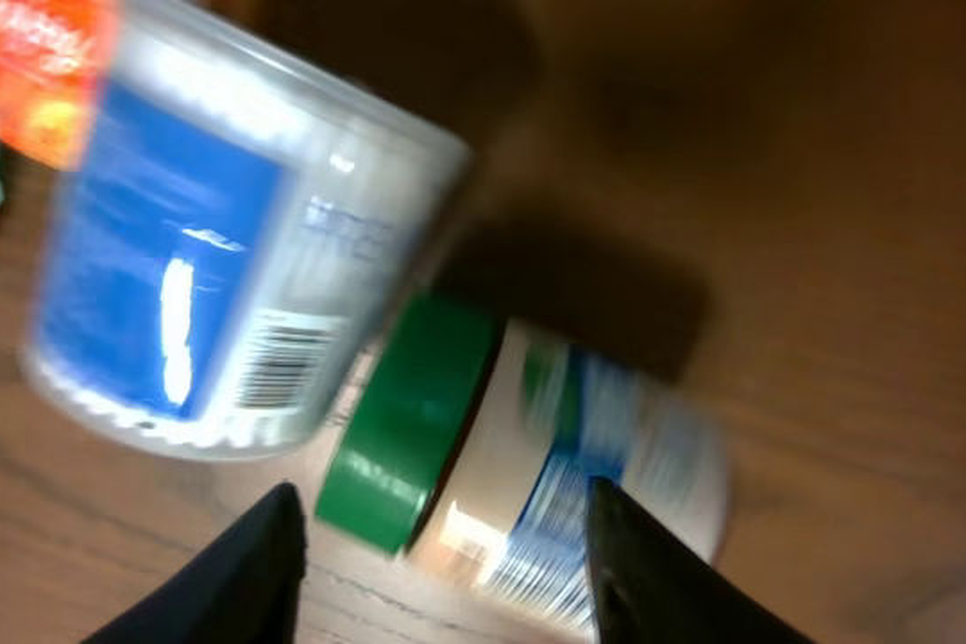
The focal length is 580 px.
Right or left: which way to slide the gripper toward the orange printed packet?
Left.
How far do you have to raise or lower the gripper, in its own frame, to point straight at the orange printed packet?
Up 7.4 cm.
What is the forward (approach-axis) distance from the jaw tips to the orange printed packet?
8.9 cm.
The green Knorr lid, left or right of the fingertips, and how much?
Left 0.9 cm.
What is the depth gap between the gripper fingertips and the green Knorr lid, along the approach direction only?
2.4 cm.
